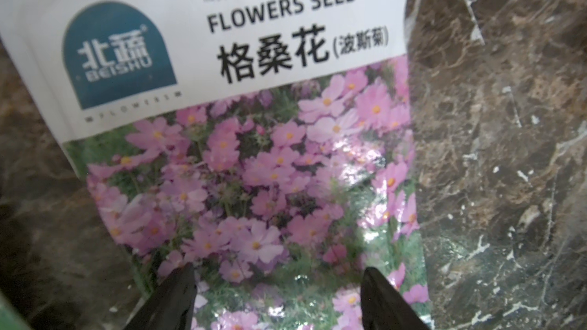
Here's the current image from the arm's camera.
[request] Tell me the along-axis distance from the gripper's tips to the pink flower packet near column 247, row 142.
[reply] 12 millimeters along the approach axis.
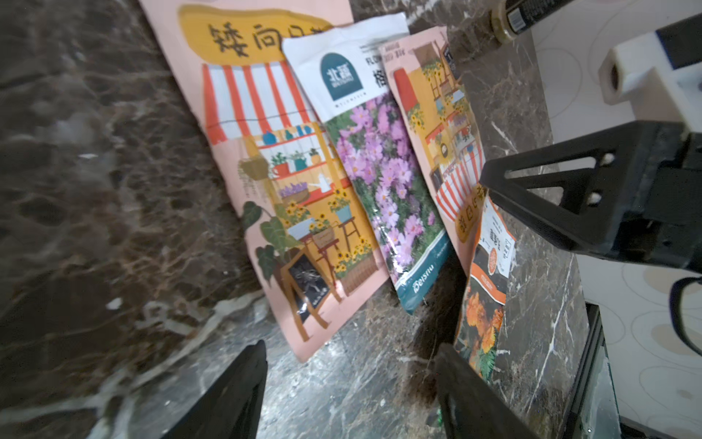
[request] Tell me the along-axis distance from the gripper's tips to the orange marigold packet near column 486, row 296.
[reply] 105 millimeters along the approach axis.
